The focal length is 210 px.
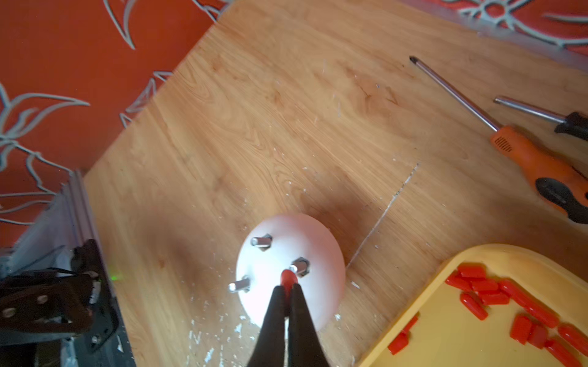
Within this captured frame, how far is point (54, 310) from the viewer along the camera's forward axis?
0.20 metres

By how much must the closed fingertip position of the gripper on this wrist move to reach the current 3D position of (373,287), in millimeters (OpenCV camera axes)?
(105, 74, 160)

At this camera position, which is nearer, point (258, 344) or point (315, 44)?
point (258, 344)

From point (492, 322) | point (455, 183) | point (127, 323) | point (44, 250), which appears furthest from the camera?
point (44, 250)

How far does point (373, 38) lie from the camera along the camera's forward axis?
344 mm

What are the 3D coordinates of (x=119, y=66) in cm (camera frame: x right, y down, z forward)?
(-39.9, -24.9, 48.9)

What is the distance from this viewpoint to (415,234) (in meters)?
0.25

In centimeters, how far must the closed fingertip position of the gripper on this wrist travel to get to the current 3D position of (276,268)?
9.2

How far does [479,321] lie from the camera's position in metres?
0.21

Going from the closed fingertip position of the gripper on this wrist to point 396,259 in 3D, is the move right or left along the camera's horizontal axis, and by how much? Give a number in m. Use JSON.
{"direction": "right", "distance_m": 0.134}

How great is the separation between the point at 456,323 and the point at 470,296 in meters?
0.03

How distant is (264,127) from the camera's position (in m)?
0.38

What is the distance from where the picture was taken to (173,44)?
527mm

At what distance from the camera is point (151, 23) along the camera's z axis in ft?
1.56

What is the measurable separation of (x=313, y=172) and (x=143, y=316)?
0.38 meters

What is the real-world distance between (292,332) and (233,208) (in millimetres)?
301

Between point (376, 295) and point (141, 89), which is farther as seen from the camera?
point (141, 89)

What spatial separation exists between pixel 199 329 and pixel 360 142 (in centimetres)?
36.4

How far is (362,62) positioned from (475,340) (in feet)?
1.20

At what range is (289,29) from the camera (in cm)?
41.6

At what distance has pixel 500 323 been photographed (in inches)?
8.15

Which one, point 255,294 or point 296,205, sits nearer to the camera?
point 255,294

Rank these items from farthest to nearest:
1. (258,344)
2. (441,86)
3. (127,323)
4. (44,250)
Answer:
(44,250) > (127,323) > (441,86) > (258,344)

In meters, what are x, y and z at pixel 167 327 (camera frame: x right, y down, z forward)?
(-0.198, 0.229, 0.340)

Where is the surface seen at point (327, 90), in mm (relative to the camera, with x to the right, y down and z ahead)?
(67, -140, 349)

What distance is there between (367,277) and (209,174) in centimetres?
30.7

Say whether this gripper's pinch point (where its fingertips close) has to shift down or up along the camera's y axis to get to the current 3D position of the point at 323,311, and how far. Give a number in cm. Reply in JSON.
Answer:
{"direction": "down", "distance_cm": 6.2}
